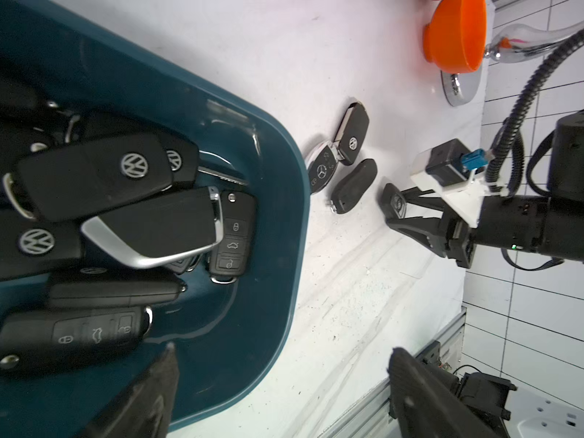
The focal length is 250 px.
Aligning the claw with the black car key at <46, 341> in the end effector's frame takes 5 inches to the left and 1 inch down.
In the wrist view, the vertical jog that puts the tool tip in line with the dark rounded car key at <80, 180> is 2 inches up.
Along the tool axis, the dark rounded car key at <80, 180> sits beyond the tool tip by 2 inches.
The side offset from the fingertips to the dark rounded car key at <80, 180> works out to 4 inches to the left.
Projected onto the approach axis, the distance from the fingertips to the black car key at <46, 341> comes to 1 inch.
